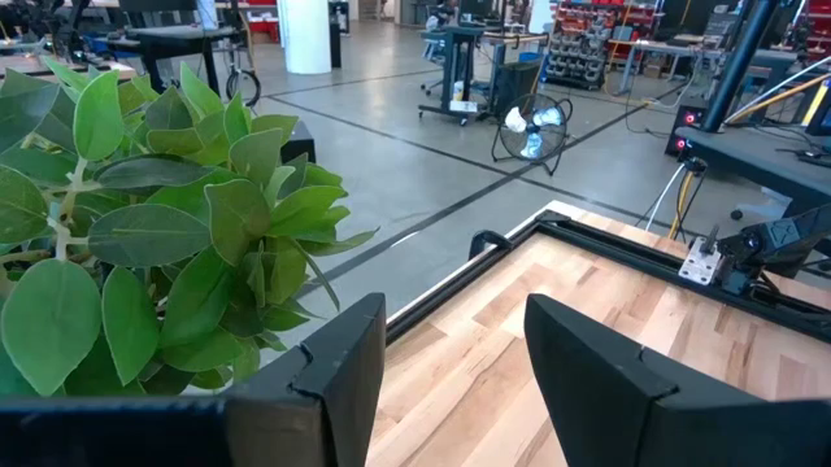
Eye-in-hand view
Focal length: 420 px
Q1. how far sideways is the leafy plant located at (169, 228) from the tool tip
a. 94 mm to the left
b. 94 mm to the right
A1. a

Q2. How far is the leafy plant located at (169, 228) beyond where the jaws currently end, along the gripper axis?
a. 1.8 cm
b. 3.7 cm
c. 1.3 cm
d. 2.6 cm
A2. b

